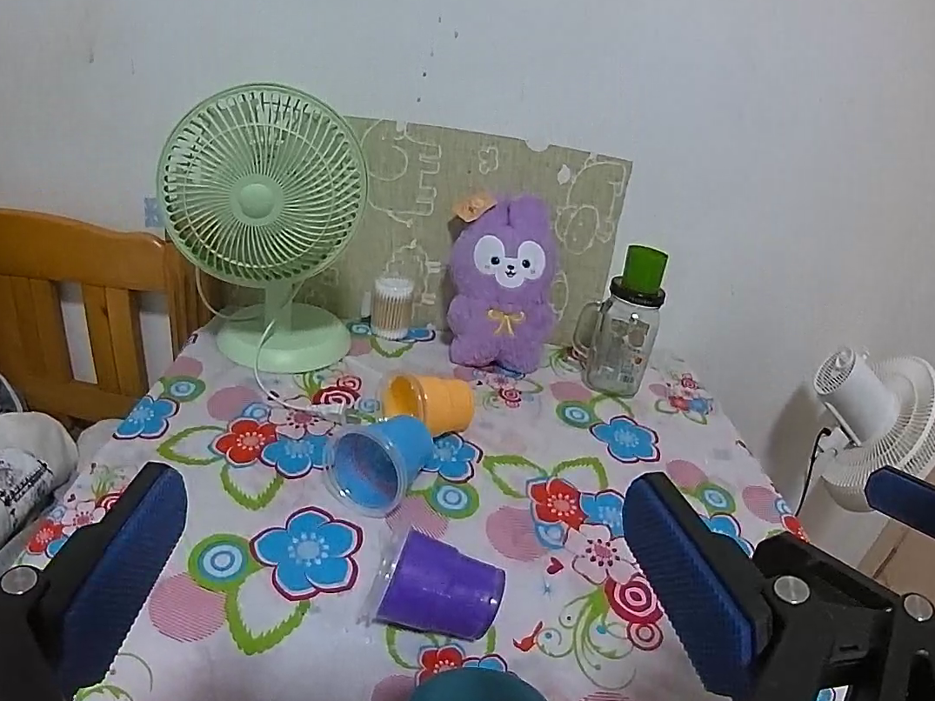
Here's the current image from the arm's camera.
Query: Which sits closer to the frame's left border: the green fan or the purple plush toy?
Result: The green fan.
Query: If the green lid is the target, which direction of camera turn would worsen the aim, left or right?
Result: Left.
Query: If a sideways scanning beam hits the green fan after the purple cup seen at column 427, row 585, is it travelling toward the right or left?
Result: Left.
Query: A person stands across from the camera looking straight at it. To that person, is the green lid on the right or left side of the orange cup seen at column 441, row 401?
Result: Left.
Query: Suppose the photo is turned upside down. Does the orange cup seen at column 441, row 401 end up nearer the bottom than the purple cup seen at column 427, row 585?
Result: Yes.
